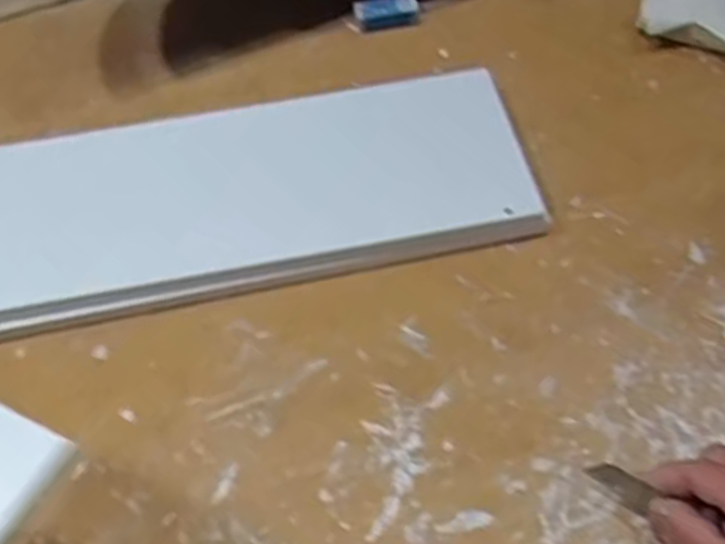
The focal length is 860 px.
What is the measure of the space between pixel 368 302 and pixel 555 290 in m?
0.127

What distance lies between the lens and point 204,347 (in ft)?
1.887

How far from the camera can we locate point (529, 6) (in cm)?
76.3

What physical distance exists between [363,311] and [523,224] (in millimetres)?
128

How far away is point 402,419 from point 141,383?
0.556 ft

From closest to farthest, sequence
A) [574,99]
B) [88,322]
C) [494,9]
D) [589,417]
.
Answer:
[589,417] < [88,322] < [574,99] < [494,9]

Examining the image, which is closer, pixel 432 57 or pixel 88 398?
pixel 88 398

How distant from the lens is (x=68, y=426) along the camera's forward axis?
0.554 meters

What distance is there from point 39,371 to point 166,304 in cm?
8.9

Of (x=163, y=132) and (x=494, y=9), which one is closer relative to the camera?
(x=163, y=132)

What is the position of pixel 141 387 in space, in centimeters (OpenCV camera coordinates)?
(-14.0, 7.3, 56.4)

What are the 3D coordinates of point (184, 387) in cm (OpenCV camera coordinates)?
(-11.2, 7.2, 55.9)

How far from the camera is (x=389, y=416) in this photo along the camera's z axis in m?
0.537

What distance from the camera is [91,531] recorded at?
510 millimetres

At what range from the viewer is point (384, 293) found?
58.6 centimetres

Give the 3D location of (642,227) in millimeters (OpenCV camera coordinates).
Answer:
(199, -31, 607)

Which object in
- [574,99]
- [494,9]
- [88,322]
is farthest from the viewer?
[494,9]

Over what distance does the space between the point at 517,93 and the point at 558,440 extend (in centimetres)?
30.2

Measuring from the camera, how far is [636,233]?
0.605 metres

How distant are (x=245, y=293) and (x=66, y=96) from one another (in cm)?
27.8

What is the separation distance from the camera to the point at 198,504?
51.4 cm

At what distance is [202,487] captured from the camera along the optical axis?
51.9cm
